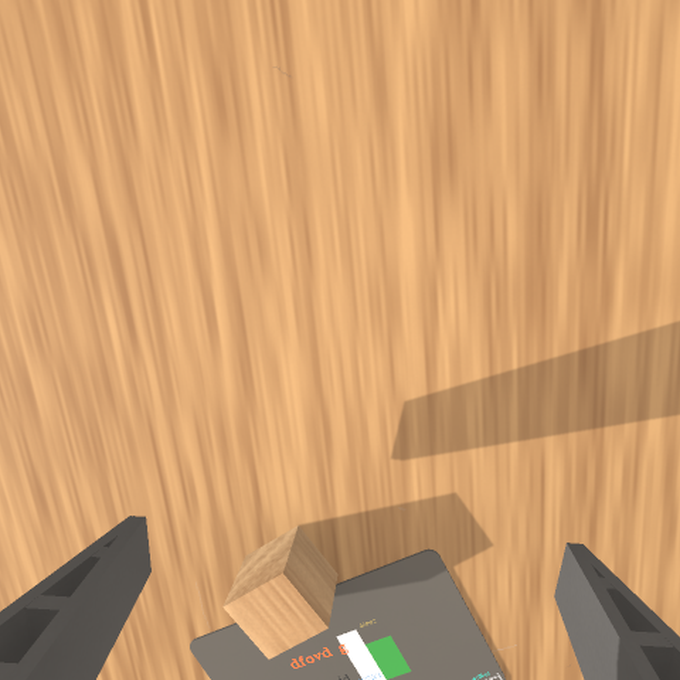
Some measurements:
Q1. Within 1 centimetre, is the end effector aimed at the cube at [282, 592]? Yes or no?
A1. no

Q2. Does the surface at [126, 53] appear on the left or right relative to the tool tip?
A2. left

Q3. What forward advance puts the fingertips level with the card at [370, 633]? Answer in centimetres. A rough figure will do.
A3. 2 centimetres

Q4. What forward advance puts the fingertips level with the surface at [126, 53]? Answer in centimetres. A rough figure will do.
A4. 4 centimetres

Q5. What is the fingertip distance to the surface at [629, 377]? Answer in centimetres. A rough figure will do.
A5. 8 centimetres

